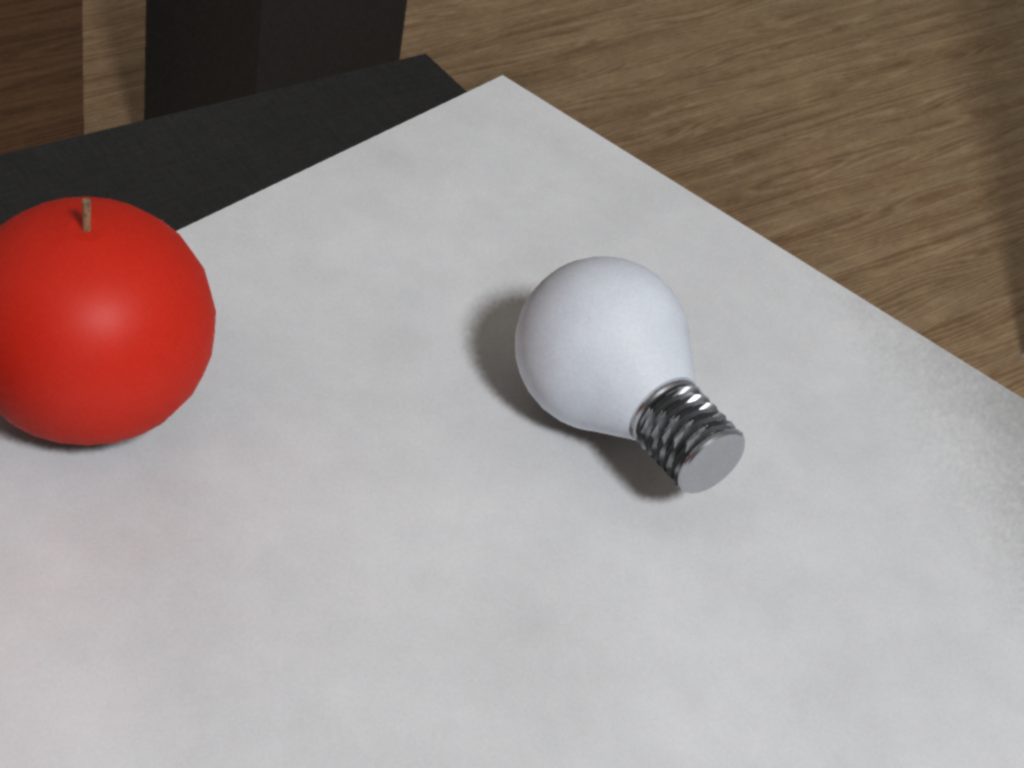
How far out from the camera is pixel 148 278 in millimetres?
480

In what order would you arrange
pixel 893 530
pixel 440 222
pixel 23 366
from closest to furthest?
1. pixel 23 366
2. pixel 893 530
3. pixel 440 222

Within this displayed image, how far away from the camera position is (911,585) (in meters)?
0.53

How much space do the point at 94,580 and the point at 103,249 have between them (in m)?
0.09

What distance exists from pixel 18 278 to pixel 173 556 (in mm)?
90

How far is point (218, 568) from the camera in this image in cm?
48.9

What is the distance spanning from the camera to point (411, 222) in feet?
2.05

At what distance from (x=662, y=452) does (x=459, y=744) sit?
0.370ft

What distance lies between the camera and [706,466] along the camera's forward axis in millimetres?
511

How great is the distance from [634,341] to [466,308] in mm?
92

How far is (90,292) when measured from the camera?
18.54 inches

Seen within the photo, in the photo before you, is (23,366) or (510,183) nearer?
(23,366)

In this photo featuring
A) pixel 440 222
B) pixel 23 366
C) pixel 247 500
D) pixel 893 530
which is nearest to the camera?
pixel 23 366

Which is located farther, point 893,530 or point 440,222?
point 440,222

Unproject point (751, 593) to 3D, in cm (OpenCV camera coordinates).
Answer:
(7.3, 6.4, 51.5)

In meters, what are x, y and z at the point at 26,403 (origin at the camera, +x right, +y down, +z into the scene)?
(-0.137, 0.006, 0.479)

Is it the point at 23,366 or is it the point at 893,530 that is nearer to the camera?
the point at 23,366

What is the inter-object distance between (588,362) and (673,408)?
0.097ft

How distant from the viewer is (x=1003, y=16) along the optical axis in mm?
2833

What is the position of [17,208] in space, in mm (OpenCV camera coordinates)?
(-174, -62, 596)

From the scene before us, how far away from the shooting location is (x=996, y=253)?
2316 mm

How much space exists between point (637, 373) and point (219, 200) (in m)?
0.19

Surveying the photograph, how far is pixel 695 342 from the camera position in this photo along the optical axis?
0.60 metres
